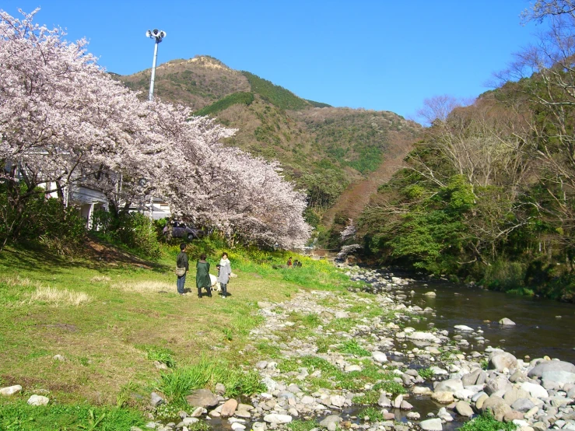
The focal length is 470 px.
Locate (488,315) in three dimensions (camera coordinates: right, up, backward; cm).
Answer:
(747, -372, -1744)

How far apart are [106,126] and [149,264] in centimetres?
622

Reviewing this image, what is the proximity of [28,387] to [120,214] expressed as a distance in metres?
17.2

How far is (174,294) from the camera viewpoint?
13445 mm

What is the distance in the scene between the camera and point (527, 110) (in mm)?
33312

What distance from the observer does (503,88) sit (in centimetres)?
3544

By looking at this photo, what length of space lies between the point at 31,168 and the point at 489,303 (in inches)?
747

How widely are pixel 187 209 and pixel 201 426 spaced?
658 inches

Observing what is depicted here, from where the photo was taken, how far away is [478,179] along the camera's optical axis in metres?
34.8

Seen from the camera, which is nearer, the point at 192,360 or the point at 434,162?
the point at 192,360

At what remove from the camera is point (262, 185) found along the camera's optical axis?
2939 centimetres

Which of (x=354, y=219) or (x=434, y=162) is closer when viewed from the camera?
(x=434, y=162)

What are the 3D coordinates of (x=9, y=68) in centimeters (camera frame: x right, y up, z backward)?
(-785, 417, -1325)

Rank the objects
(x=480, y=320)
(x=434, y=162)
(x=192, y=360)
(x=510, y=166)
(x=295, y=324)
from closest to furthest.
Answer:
1. (x=192, y=360)
2. (x=295, y=324)
3. (x=480, y=320)
4. (x=510, y=166)
5. (x=434, y=162)

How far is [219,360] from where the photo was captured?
831cm

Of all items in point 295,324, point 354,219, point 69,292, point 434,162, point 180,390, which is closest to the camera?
point 180,390

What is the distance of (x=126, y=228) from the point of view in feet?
71.6

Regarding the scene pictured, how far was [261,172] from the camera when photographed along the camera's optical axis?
30.9 metres

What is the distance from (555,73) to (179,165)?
1748 centimetres

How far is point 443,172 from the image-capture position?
39.8 meters

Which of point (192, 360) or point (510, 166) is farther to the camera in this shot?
point (510, 166)

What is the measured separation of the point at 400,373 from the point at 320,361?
156 cm

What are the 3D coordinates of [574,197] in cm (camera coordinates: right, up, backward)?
(1472, 94, -2403)
